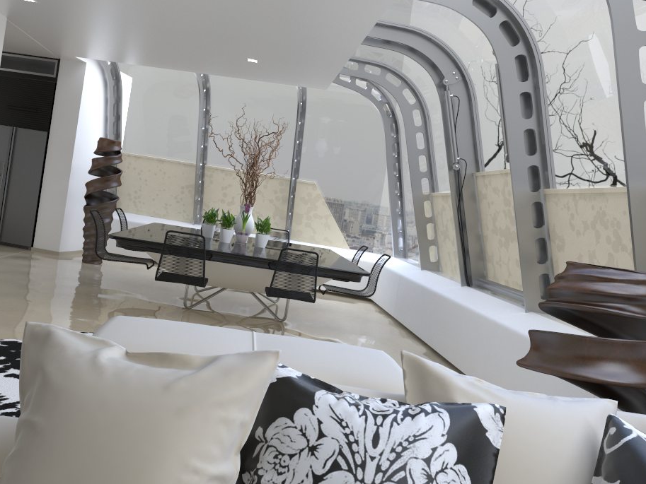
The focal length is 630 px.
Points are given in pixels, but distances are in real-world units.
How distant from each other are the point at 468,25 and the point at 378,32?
1.01m

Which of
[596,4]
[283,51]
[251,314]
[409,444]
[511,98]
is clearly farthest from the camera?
[251,314]

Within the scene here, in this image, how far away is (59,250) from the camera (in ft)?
30.6

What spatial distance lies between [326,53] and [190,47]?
173 cm

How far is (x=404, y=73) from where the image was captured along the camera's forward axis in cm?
786

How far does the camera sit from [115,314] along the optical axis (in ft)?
19.4

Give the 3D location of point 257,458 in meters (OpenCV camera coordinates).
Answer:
(-0.14, 0.45, 1.31)

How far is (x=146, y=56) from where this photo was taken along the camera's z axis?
8.03m

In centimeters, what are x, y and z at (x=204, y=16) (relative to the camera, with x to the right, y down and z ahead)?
(-111, -211, 581)

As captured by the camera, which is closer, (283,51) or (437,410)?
(437,410)

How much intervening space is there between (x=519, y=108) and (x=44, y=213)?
284 inches

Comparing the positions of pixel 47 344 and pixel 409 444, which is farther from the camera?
pixel 47 344

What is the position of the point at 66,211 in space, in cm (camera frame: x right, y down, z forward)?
(-385, -46, 933)

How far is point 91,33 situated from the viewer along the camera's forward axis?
7.23m

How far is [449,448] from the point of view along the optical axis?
130 cm

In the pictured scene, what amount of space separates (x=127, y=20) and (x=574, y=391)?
212 inches

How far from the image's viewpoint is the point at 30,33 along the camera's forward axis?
7.75 m

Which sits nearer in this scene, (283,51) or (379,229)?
(283,51)

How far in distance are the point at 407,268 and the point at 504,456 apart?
7.16 metres

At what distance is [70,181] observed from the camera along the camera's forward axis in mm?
9309

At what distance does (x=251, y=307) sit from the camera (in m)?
7.53

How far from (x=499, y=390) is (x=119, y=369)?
90 cm

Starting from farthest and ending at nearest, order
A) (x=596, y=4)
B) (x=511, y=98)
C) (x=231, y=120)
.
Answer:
(x=231, y=120) → (x=511, y=98) → (x=596, y=4)
